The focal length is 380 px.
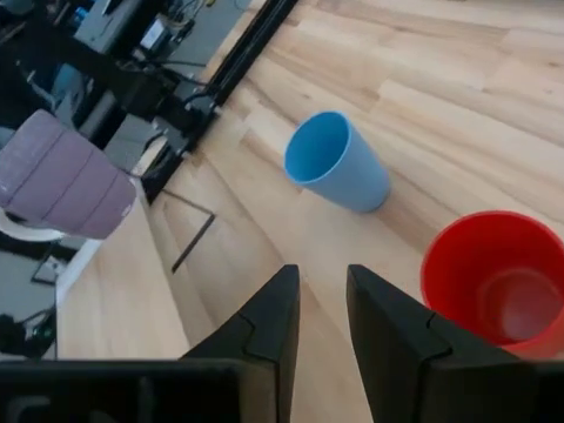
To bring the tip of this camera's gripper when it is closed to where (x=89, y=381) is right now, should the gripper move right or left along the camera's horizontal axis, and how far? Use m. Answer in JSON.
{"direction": "left", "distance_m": 0.031}

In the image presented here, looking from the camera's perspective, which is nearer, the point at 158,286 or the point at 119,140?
the point at 158,286

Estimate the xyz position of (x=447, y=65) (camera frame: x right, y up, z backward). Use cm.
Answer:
(18.5, 16.4, -42.1)

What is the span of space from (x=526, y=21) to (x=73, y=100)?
1.217m

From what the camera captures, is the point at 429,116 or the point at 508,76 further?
the point at 429,116

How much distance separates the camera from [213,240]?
58.7cm

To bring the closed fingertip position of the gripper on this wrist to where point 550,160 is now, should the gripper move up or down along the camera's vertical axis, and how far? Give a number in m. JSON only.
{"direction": "up", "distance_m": 0.062}

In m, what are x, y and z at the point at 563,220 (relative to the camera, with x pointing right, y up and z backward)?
(0.219, -0.007, -0.287)

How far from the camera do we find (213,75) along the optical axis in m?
0.781

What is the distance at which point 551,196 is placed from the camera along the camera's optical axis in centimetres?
30.0

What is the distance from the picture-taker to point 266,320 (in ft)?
0.233

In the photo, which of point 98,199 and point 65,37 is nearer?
point 98,199

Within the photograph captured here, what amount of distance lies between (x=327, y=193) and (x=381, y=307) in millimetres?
285

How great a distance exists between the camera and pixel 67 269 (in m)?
0.530

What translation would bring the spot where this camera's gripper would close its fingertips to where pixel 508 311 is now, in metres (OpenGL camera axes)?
(0.161, -0.058, -0.177)

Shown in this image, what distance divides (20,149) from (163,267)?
15.6 cm

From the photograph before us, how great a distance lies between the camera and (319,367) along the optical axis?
1.243ft

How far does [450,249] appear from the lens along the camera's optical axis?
265 mm

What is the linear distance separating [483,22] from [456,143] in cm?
15.2

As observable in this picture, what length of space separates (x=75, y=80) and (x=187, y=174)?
2.646 feet

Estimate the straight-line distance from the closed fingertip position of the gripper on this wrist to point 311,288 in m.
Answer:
0.325

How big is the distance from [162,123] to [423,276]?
2.372 ft

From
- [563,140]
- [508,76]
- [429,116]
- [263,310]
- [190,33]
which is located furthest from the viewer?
[190,33]

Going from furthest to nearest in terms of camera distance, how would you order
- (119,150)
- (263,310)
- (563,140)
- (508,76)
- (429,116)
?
(119,150)
(429,116)
(508,76)
(563,140)
(263,310)

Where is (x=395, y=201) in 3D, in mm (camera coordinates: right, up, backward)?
(119, 10, -397)

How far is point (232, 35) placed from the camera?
0.816 m

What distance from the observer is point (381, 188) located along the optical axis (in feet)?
1.277
